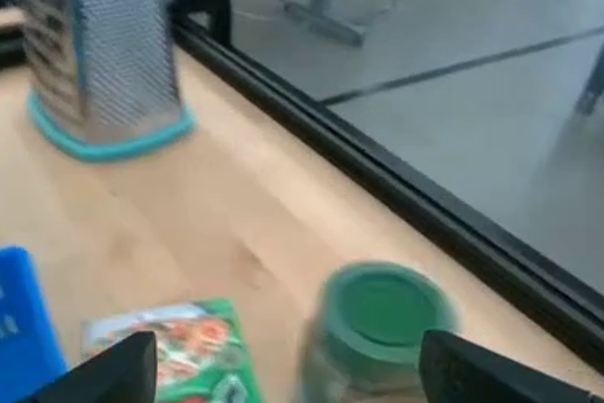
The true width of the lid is 1.6 inches.
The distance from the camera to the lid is 6.6 inches.
